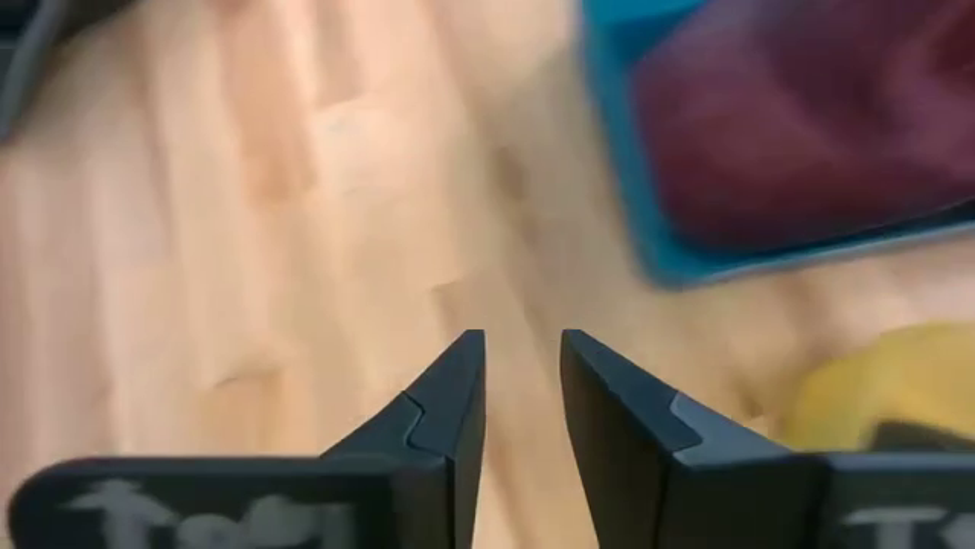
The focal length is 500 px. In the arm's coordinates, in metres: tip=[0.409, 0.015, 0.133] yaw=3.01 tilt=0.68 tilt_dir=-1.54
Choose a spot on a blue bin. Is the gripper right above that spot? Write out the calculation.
Blue bin: pixel (611, 55)
Spot straight below the gripper: (545, 400)
Gap right in the picture ≈ 0.046 m
Gap up in the picture ≈ 0.194 m
Picture right, in the arm's axes = (cos(yaw), sin(yaw)) = (cos(3.01), sin(3.01)) = (-0.991, 0.131)
Picture up, in the arm's axes = (-sin(yaw), cos(yaw)) = (-0.131, -0.991)
Move = gap right × picture right + gap up × picture up = 0.046 × (-0.991, 0.131) + 0.194 × (-0.131, -0.991) = (-0.071, -0.186) m
Goal = tip + move = (0.409, 0.015) + (-0.071, -0.186) = (0.338, -0.171) m
Length of the move = √((-0.071)² + (-0.186)²) = 0.199 m
Lined up (within 0.02 m)? 0.199 ≥ 0.02, so no
